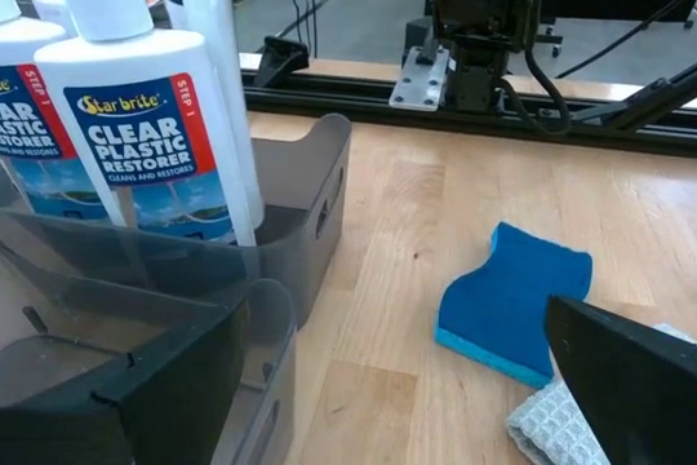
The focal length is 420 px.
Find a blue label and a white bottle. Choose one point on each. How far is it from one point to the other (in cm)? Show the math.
Blue label: pixel (138, 118), depth ≈ 17.3 cm
White bottle: pixel (129, 76), depth ≈ 16.3 cm
Offset across the image ≈ 1.3 cm
Depth offset = 17.3 − 16.3 = 1.0 cm
Straight-line distance = √(offset across the image² + depth offset²) = √(1.3² + 1.0²) = 1.6 cm
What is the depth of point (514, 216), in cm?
32.8
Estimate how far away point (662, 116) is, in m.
0.409
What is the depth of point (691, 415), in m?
0.065
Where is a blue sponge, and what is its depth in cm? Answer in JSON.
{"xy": [494, 302], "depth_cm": 24.2}
